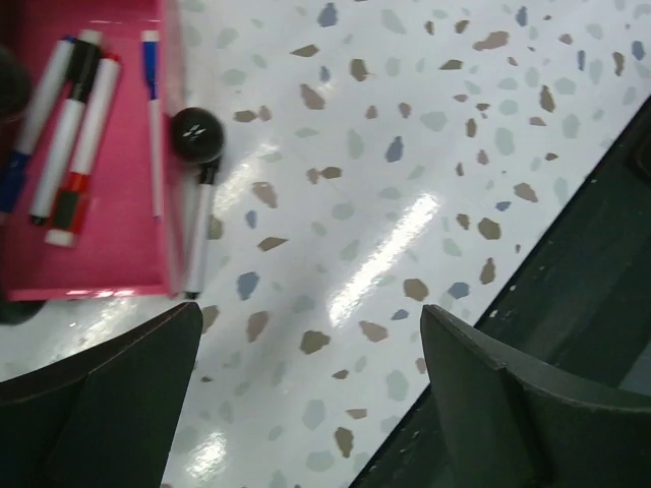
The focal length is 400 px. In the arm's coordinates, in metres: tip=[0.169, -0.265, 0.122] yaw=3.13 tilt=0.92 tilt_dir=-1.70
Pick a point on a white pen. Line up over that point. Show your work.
White pen: pixel (86, 53)
Spot straight below the gripper: (291, 296)
Error right in the picture ≈ -0.116 m
Error up in the picture ≈ 0.136 m
Picture right, in the arm's axes = (cos(yaw), sin(yaw)) = (cos(3.13), sin(3.13)) = (-1.000, 0.012)
Picture up, in the arm's axes = (-sin(yaw), cos(yaw)) = (-0.012, -1.000)
Move = error right × picture right + error up × picture up = -0.116 × (-1.000, 0.012) + 0.136 × (-0.012, -1.000) = (0.114, -0.137) m
New position = tip + move = (0.169, -0.265) + (0.114, -0.137) = (0.283, -0.402) m
Distance to move = √(0.114² + (-0.137)²) = 0.178 m
Lined up already (within 0.02 m)? 0.178 ≥ 0.02, so no
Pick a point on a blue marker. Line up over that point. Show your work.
Blue marker: pixel (12, 180)
Spot straight below the gripper: (291, 296)
Error right in the picture ≈ -0.152 m
Error up in the picture ≈ 0.064 m
Picture right, in the arm's axes = (cos(yaw), sin(yaw)) = (cos(3.13), sin(3.13)) = (-1.000, 0.012)
Picture up, in the arm's axes = (-sin(yaw), cos(yaw)) = (-0.012, -1.000)
Move = error right × picture right + error up × picture up = -0.152 × (-1.000, 0.012) + 0.064 × (-0.012, -1.000) = (0.151, -0.066) m
New position = tip + move = (0.169, -0.265) + (0.151, -0.066) = (0.320, -0.331) m
Distance to move = √(0.151² + (-0.066)²) = 0.165 m
Lined up already (within 0.02 m)? 0.165 ≥ 0.02, so no
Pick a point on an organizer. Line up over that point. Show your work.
Organizer: pixel (127, 254)
Spot straight below the gripper: (291, 296)
Error right in the picture ≈ -0.096 m
Error up in the picture ≈ 0.026 m
Picture right, in the arm's axes = (cos(yaw), sin(yaw)) = (cos(3.13), sin(3.13)) = (-1.000, 0.012)
Picture up, in the arm's axes = (-sin(yaw), cos(yaw)) = (-0.012, -1.000)
Move = error right × picture right + error up × picture up = -0.096 × (-1.000, 0.012) + 0.026 × (-0.012, -1.000) = (0.096, -0.027) m
New position = tip + move = (0.169, -0.265) + (0.096, -0.027) = (0.265, -0.292) m
Distance to move = √(0.096² + (-0.027)²) = 0.100 m
Lined up already (within 0.02 m)? 0.100 ≥ 0.02, so no
